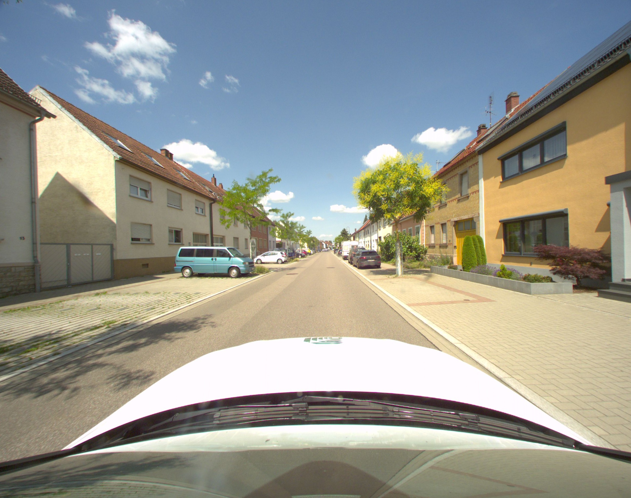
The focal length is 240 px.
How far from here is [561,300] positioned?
5992 millimetres

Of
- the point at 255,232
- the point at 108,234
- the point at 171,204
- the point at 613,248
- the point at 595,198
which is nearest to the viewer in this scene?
the point at 613,248

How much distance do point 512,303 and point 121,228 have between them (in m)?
18.3

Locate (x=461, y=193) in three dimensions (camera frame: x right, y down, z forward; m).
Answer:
(9.17, -3.44, 15.33)

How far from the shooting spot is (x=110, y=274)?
13.2 m

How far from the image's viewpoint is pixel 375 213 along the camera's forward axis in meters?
12.9

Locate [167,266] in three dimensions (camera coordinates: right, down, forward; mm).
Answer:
(-11326, 1359, 17512)

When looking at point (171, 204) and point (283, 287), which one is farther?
point (171, 204)

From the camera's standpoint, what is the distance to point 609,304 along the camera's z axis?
5.50m

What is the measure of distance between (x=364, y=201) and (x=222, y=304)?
27.7 ft

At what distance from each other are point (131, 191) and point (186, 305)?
1253cm

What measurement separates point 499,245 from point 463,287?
541 cm

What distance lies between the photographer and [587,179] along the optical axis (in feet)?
25.3

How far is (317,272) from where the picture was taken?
1677cm

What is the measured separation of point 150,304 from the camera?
22.6ft

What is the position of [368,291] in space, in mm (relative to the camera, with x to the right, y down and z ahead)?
(1796, 1597, 8684)

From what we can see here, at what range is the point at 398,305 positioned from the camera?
6493 mm

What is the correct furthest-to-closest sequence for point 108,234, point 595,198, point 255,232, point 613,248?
point 255,232
point 108,234
point 595,198
point 613,248

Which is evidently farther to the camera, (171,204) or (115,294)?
(171,204)

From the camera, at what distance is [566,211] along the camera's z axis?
27.4 ft

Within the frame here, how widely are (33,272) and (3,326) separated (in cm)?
701

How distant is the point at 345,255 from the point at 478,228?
20.2m

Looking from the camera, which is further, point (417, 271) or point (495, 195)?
point (417, 271)
